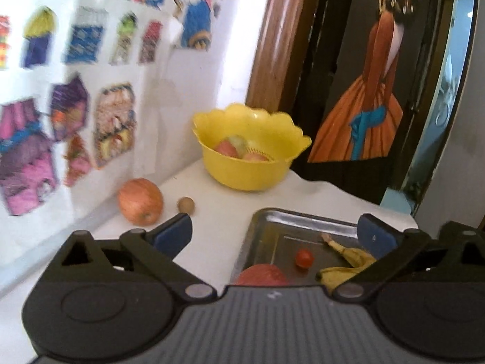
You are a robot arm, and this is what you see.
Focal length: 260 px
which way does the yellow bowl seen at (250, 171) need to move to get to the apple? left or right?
left
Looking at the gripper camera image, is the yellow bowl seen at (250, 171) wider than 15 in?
no
